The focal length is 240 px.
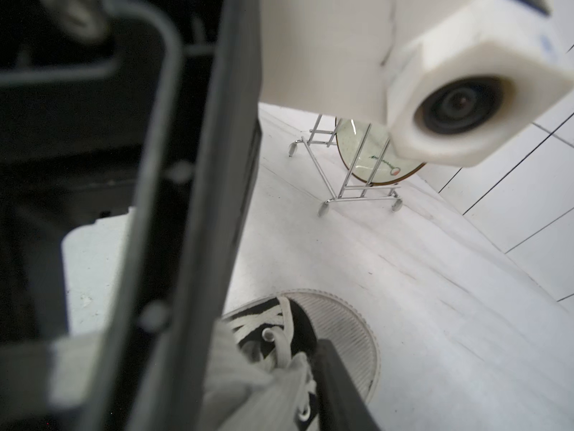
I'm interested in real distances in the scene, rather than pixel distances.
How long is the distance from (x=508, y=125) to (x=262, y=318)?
155 millimetres

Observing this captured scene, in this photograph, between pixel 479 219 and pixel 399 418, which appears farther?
pixel 479 219

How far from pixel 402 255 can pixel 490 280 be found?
12.2 cm

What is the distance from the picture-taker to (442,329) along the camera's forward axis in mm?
237

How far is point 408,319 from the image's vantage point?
23.5 centimetres

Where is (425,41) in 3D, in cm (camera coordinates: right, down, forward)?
(3.3, -3.9, 5.8)

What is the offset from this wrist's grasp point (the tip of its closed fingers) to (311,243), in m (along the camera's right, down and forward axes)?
(0.026, -0.022, 0.172)

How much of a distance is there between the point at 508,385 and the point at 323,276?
0.615 ft

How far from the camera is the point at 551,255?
328mm

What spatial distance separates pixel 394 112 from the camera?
0.208 feet

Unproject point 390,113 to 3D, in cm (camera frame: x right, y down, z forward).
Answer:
(2.8, -2.6, 6.5)

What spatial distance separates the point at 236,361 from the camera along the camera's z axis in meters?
0.074

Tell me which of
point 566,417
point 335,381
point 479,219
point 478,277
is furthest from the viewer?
point 479,219

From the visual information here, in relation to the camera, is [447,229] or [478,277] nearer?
[478,277]

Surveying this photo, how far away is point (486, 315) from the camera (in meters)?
0.262

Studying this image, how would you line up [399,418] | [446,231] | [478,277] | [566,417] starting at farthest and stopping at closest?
[446,231] > [478,277] > [566,417] > [399,418]

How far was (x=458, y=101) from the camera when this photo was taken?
0.061m

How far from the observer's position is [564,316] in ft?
0.958

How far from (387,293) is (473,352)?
9.1 centimetres

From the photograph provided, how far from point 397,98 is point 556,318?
0.397m

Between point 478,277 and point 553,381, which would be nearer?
point 553,381

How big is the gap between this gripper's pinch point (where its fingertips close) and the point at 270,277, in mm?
135

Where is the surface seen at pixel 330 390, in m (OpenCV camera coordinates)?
(0.013, 0.047, 0.069)

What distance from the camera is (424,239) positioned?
32.0 centimetres

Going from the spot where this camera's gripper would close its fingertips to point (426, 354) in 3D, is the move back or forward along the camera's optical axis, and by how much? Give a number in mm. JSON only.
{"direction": "forward", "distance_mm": 120}

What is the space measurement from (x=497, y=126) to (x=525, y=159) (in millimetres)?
394

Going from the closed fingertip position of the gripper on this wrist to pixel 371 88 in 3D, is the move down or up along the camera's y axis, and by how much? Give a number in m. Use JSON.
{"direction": "up", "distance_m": 0.084}
